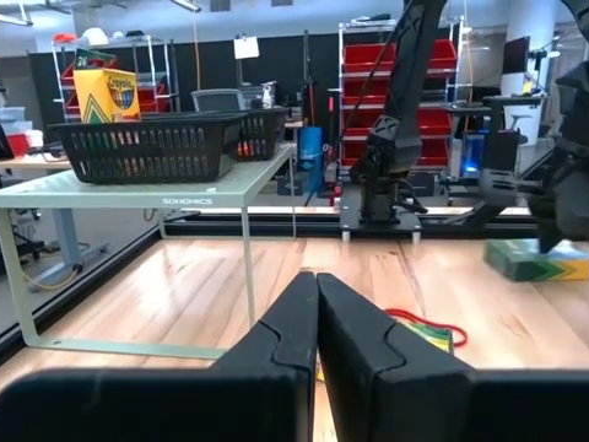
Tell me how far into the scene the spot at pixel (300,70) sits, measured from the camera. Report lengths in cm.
362.2 centimeters
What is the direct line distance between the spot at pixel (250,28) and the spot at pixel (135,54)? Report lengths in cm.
114.2 centimeters
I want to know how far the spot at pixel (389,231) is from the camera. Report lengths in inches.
24.4 inches
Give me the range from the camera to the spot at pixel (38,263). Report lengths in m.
2.562 meters
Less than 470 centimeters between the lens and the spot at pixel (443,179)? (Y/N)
Y
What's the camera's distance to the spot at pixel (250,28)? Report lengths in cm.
378.3 centimeters
